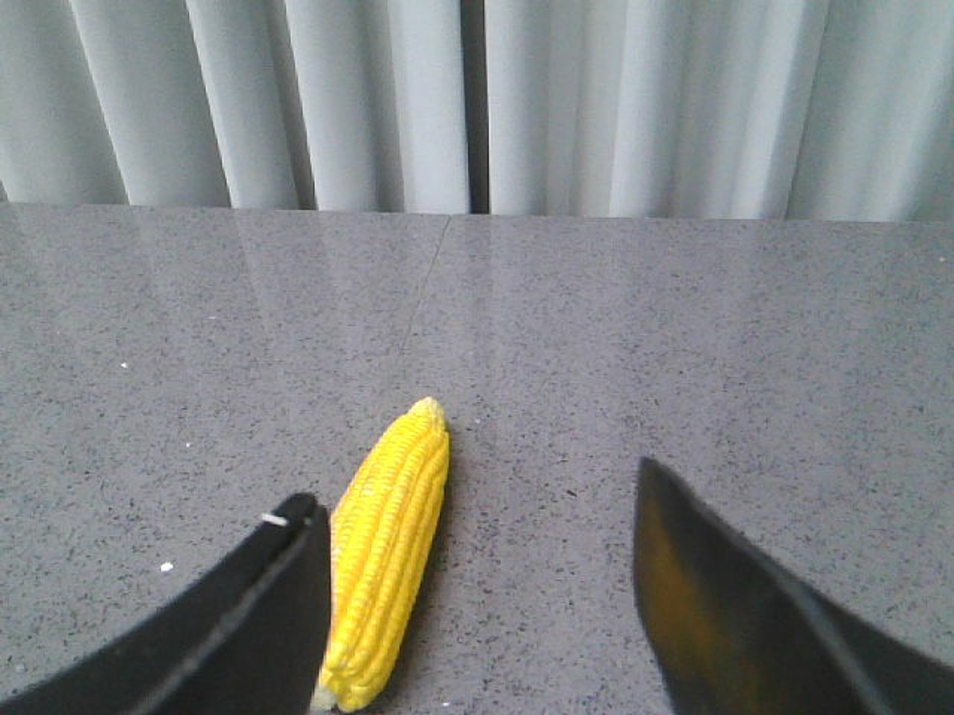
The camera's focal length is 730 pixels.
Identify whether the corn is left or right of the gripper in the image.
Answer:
left
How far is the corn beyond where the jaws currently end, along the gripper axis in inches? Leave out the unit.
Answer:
7.3
